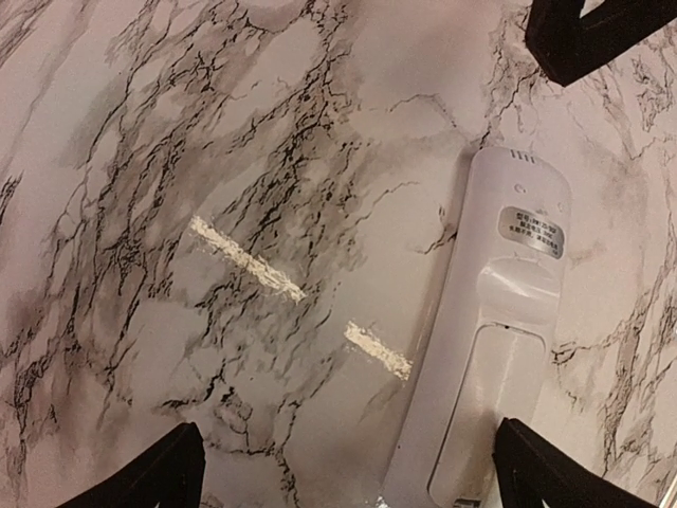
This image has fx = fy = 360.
(1) Would lining up on the grey label @ <520, 227> mean heading right? Return a boolean.
Solution: true
(2) If the gripper moves 3 cm in the direction it points, is it still short of the grey label @ <520, 227>, or not? Return a boolean.
Solution: true
